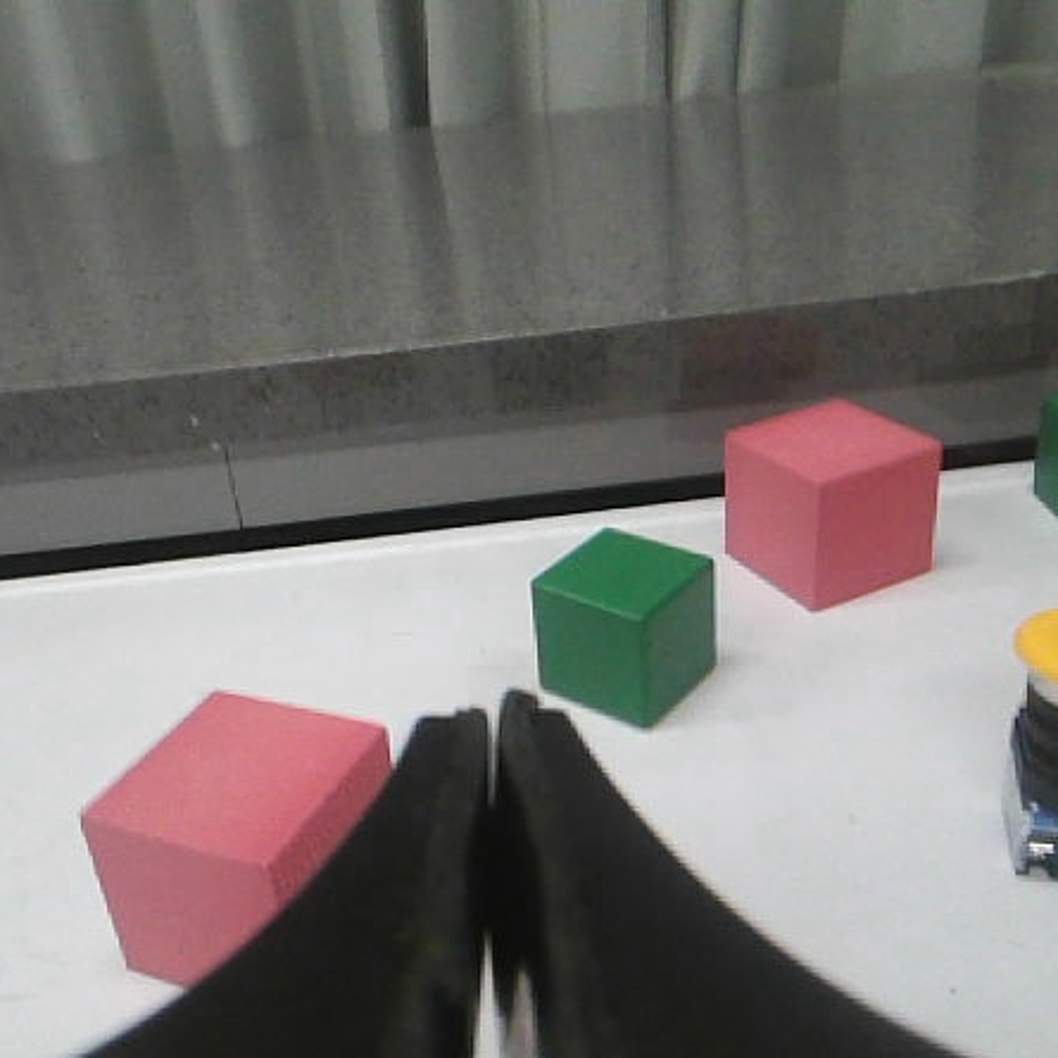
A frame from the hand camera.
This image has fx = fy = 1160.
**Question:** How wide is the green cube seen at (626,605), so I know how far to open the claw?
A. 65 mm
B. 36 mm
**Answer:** A.

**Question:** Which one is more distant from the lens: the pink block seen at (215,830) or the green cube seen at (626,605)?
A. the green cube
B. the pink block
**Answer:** A.

